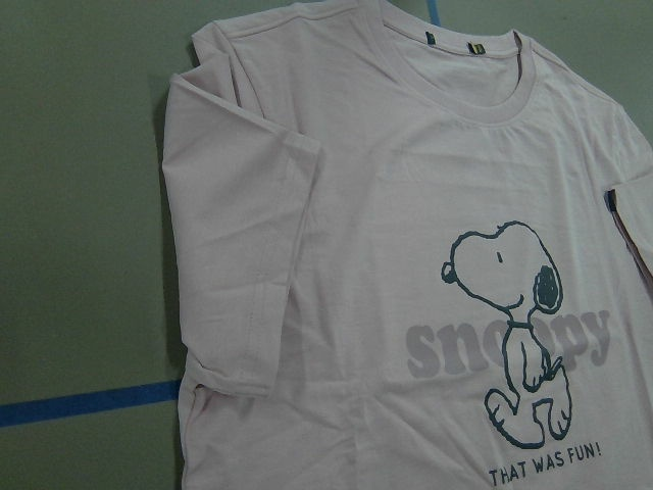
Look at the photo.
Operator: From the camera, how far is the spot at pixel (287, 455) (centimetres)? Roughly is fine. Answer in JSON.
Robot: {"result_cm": 27}
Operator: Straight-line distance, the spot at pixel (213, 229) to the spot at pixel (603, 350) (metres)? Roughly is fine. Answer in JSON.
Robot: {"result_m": 0.34}
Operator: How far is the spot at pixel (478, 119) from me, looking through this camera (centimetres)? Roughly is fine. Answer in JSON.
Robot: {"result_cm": 41}
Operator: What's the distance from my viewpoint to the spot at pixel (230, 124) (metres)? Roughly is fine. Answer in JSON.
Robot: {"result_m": 0.31}
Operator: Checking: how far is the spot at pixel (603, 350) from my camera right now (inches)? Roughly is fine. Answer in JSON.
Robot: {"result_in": 16}
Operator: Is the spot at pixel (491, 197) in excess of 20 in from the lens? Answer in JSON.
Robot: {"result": false}
